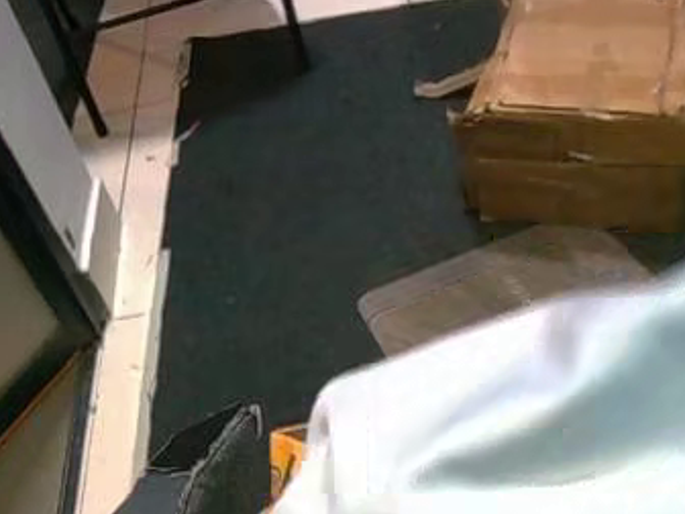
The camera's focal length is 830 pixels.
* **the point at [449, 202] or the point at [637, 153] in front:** point at [637, 153]
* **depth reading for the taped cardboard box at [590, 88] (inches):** 39.0
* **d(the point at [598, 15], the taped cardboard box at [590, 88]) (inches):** 5.6
